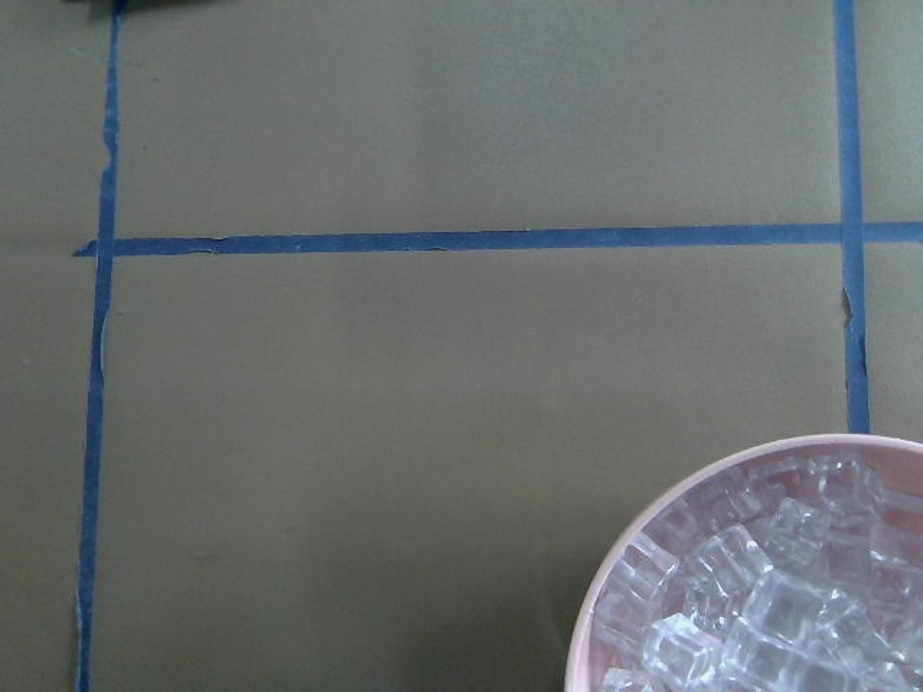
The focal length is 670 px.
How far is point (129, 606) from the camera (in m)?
0.36
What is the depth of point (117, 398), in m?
0.37
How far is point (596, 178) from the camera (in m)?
0.35
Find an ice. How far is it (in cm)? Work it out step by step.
Location: (681, 655)
Edges: (644, 645), (717, 662)
Apparent span = √((717 − 644)² + (662 − 645)²) = 75 px
Real span ≈ 2.9 cm
Distance from the camera = focal length × real span / apparent span = 670 × 2.9 / 75 = 25.9 cm
